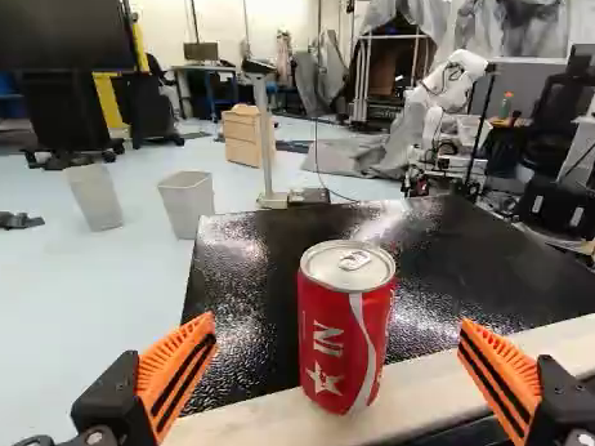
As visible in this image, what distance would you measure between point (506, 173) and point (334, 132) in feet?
10.618

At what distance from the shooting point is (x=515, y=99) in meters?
2.816

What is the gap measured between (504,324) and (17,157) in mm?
5408

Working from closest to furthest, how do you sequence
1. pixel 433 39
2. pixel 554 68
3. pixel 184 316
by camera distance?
pixel 184 316 → pixel 554 68 → pixel 433 39

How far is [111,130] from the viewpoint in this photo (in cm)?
490.5

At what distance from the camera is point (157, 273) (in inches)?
71.76

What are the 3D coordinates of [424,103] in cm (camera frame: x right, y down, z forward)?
(96.1, -89.5, 230.5)

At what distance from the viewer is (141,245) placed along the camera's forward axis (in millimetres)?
2138

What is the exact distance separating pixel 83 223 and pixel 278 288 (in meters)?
2.620

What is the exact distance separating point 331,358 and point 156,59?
7.150 meters

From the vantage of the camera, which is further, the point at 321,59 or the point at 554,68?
the point at 321,59

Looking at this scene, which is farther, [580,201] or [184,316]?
[580,201]

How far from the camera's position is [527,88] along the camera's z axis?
2.736m

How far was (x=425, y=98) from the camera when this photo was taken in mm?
2245

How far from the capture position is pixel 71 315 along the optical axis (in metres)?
1.532

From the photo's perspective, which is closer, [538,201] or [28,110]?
[538,201]

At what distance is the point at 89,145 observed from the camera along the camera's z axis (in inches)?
153.38

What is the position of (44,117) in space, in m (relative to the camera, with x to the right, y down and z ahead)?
(-2.591, -1.067, 3.668)

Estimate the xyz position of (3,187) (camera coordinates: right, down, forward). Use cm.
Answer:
(-270.7, -31.1, 325.9)

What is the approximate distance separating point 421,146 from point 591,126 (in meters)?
1.144

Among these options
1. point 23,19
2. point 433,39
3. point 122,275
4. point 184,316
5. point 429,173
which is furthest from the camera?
point 433,39

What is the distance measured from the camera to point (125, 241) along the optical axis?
2.194 meters

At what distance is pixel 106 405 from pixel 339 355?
0.107 metres
